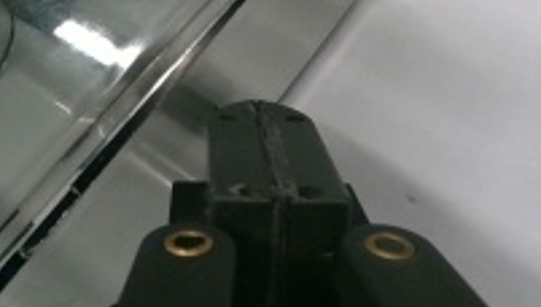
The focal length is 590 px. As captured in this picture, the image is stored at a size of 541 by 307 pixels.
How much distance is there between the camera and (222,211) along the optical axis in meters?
0.074

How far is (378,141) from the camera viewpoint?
124mm

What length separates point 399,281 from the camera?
6.7 cm

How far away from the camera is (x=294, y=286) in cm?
7.7

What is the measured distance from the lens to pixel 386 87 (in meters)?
0.129

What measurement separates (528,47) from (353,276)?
0.280 feet

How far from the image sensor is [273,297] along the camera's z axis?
77mm

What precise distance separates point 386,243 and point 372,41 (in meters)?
0.070

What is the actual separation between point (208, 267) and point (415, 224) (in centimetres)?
6.2

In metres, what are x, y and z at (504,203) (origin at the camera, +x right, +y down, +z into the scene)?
(0.044, 0.009, 0.118)

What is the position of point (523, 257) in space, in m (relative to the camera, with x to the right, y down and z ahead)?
(0.045, 0.018, 0.114)

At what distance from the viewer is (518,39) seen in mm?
132

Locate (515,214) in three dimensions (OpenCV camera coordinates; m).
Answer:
(0.045, 0.011, 0.117)

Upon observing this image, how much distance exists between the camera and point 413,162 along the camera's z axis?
0.122 metres

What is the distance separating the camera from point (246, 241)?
7.5 centimetres

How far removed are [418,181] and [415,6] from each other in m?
0.042
